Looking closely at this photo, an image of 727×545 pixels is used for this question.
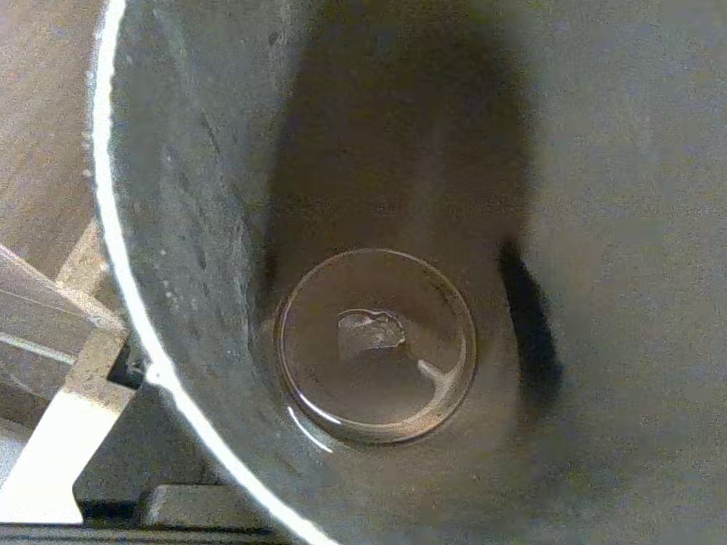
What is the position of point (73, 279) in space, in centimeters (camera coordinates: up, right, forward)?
(-0.3, -12.7, 21.2)

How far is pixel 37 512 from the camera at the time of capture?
0.218 meters

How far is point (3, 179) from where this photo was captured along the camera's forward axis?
17.2 cm

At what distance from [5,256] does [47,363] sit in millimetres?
404

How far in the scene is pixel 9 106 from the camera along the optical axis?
0.548 ft

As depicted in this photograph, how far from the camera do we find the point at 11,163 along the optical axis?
6.84 inches

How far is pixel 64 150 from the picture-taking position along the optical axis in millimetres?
196

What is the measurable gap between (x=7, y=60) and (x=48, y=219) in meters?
0.061

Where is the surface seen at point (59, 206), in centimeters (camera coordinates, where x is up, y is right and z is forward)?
(2.7, -12.6, 20.1)

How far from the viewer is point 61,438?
9.20 inches

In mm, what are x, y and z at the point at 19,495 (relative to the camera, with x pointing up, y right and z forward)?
(-105, -162, 225)

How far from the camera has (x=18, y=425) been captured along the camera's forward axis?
48.6cm

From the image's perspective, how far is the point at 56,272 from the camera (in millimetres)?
208

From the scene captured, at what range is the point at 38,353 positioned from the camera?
0.522 meters
